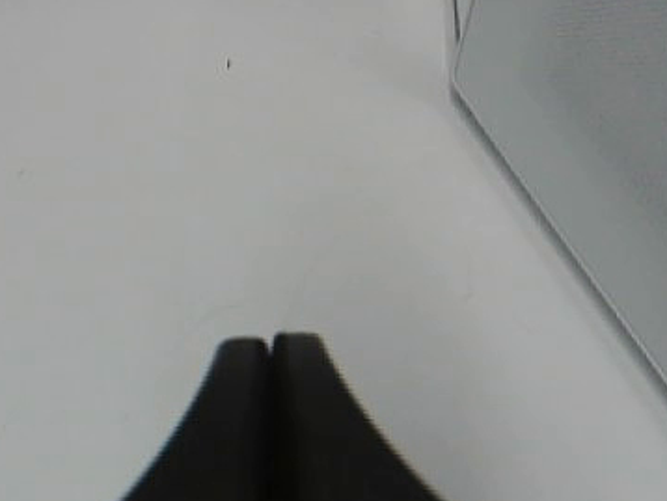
### What is the distance between the camera and pixel (612, 172)?
[1] 20.0 centimeters
[2] 70.0 centimeters
[3] 37.4 centimeters
3

### From the camera's point of view, is pixel (401, 336) more than 20 centimeters away?
[1] Yes
[2] No
1

### does pixel (202, 82) sit further than 80 centimeters away from the lens
[1] No
[2] Yes
1

### I want to know how far pixel (245, 455) is from the camera.
[1] 5.9 centimeters
[2] 8.9 centimeters
2

### Estimate how far from the lens pixel (515, 136) is.
[1] 11.5 centimeters
[2] 22.3 centimeters
[3] 43.4 centimeters
3

### Can you tell if pixel (259, 149) is more than 60 centimeters away from the camera?
[1] Yes
[2] No
2

### Give the depth of pixel (135, 185) relative to the camera.
[1] 30.2 centimeters
[2] 43.9 centimeters
[3] 20.8 centimeters
2

